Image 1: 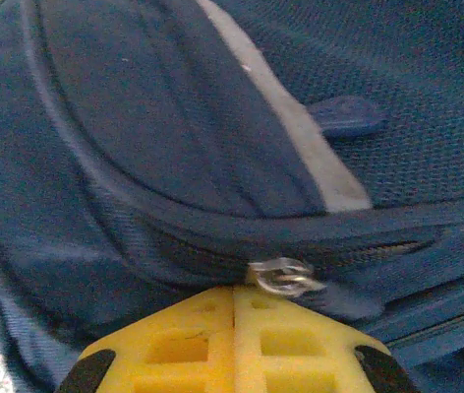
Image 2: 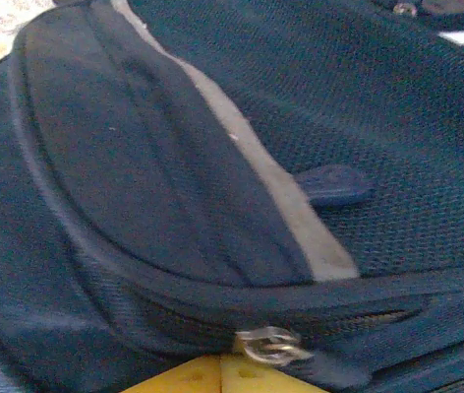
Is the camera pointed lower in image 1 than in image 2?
yes
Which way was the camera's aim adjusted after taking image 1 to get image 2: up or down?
up
